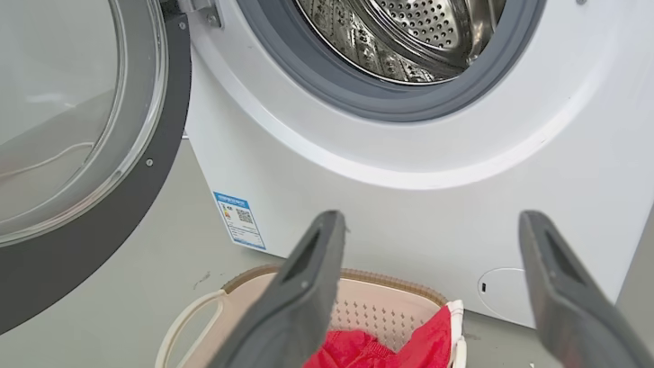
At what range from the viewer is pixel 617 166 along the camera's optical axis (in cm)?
37.6

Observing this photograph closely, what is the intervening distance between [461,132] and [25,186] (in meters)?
0.416

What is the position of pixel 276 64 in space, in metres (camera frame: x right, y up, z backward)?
(-0.057, 0.142, -0.557)

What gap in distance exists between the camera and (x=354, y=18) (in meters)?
0.812

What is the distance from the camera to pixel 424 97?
1.548 feet

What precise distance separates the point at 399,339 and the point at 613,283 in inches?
10.81

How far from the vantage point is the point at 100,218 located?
492mm

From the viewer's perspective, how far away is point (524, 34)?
38.1 centimetres

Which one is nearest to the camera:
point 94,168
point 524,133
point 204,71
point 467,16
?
point 524,133

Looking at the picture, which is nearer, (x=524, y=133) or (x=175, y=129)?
(x=524, y=133)

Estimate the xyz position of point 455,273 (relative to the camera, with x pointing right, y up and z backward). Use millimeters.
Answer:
(171, -120, -579)

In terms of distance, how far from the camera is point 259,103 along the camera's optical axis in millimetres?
605

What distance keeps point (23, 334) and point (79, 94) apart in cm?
50.8

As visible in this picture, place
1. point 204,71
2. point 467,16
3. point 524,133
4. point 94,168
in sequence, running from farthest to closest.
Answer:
1. point 467,16
2. point 204,71
3. point 94,168
4. point 524,133

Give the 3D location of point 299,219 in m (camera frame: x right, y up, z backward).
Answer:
(-0.040, -0.053, -0.684)

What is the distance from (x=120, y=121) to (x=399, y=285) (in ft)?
1.137

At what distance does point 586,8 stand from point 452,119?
17.0 centimetres

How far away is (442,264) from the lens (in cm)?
58.1

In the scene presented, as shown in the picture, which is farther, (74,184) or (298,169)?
(298,169)

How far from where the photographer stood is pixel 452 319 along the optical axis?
1.476 feet

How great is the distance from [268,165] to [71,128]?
0.230m

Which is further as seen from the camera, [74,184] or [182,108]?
[182,108]

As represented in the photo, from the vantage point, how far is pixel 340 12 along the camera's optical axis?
2.614 feet
